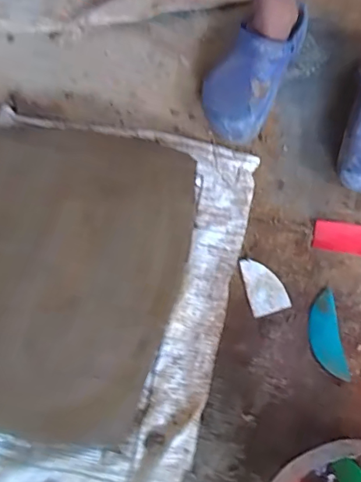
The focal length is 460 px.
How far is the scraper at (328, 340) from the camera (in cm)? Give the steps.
Edge pixels: (325, 287), (346, 382)
Actual size ≈ 13.3 cm
Apparent size = sqrt((346 - 325)^2 + (382 - 287)^2) = 97 px
Depth = focal length * actual size / apparent size = 460 * 13.3 / 97 = 63.1 cm
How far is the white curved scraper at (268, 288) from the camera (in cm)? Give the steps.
Edge pixels: (248, 258), (267, 316)
Actual size ≈ 8.7 cm
Apparent size = sqrt((267 - 248)^2 + (316 - 258)^2) = 61 px
Depth = focal length * actual size / apparent size = 460 * 8.7 / 61 = 65.6 cm
